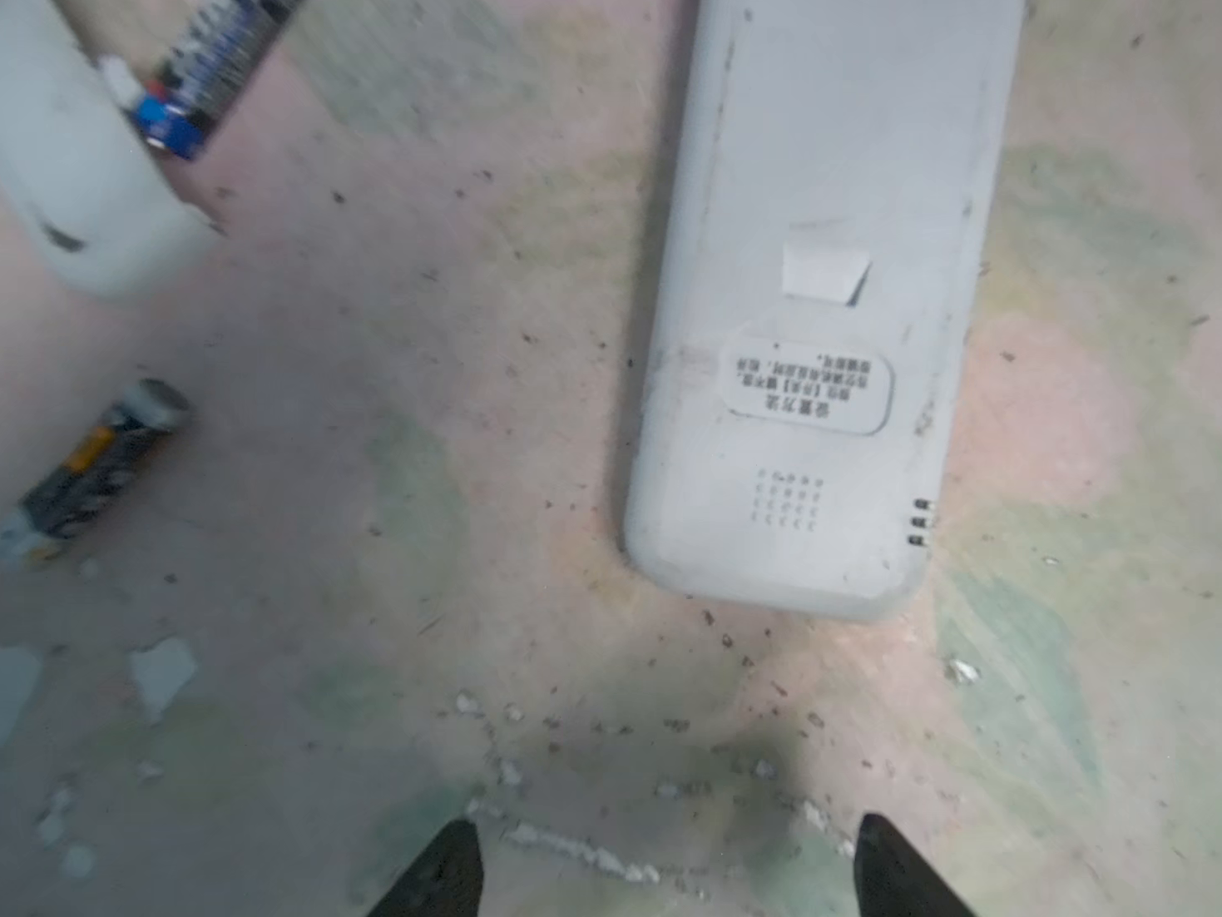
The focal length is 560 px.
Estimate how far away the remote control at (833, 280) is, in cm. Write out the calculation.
Actual span ≈ 5.5 cm
Edge pixels: (662, 250), (973, 305)
Span in pixels = √((973 − 662)² + (305 − 250)²) = 316 px
Distance from the camera = focal length × actual span / span in pixels = 560 × 5.5 / 316 = 9.7 cm
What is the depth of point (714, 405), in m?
0.099
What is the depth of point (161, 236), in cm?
10.4
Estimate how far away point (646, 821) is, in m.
0.114
